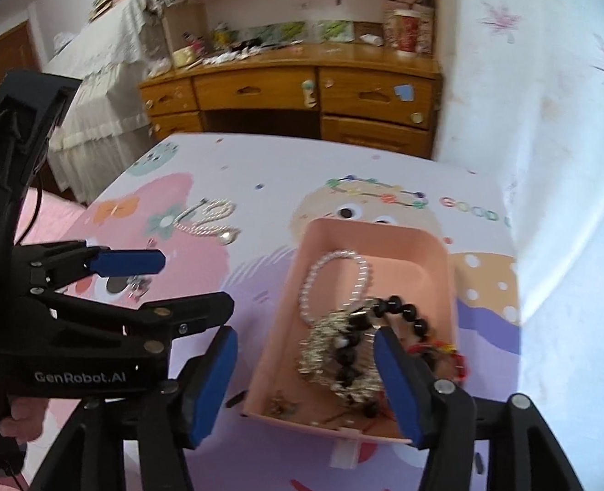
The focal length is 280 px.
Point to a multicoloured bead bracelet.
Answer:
[375, 192]

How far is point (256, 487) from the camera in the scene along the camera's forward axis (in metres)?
0.143

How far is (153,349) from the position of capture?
0.273ft

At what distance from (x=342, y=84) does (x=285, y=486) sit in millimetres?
858

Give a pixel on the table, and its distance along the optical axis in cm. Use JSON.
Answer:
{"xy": [259, 163], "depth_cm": 41.8}

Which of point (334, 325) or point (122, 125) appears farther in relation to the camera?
point (122, 125)

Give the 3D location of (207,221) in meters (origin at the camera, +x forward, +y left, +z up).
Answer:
(0.336, 0.118, 0.030)

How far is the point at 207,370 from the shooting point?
0.273 ft

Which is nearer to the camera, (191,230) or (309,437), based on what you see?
(309,437)

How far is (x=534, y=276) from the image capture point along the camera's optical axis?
8.01 inches

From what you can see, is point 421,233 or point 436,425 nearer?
point 436,425

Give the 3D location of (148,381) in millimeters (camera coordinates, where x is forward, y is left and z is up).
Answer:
(78, 54, -47)

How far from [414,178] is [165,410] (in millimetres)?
384

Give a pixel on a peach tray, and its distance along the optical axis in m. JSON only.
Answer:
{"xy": [437, 272], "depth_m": 0.225}

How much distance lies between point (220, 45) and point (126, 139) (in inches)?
26.47

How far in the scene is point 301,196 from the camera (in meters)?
0.349

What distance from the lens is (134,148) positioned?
115.1 centimetres

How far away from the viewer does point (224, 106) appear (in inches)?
35.56

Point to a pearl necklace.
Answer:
[211, 222]

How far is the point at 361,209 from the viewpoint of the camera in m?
0.325

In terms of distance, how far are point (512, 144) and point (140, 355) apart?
18.59 inches
